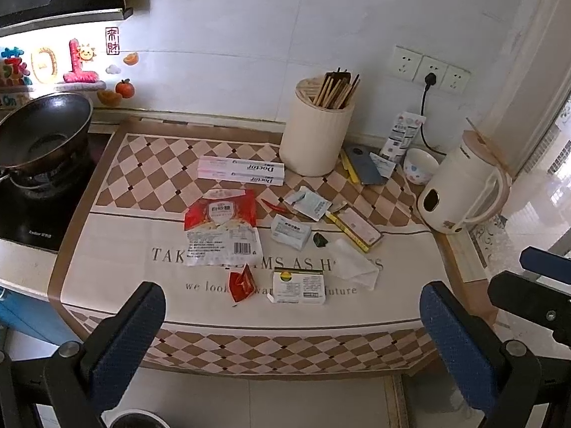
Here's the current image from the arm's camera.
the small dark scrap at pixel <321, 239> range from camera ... 62.1 cm
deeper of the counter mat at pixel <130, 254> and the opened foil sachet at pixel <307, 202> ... the opened foil sachet
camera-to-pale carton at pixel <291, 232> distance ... 62.7 cm
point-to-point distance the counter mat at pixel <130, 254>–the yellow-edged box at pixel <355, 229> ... 47.2 cm
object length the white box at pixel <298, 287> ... 10.0 cm
